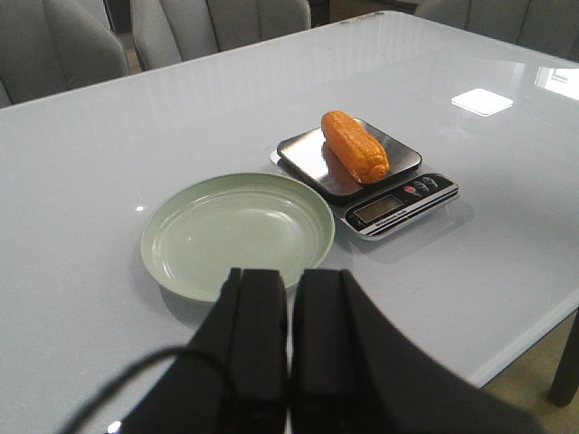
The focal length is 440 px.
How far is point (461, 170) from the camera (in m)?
0.570
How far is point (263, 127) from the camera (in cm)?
68.3
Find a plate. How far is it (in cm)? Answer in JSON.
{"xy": [244, 221], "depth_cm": 49.8}
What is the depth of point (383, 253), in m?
0.459
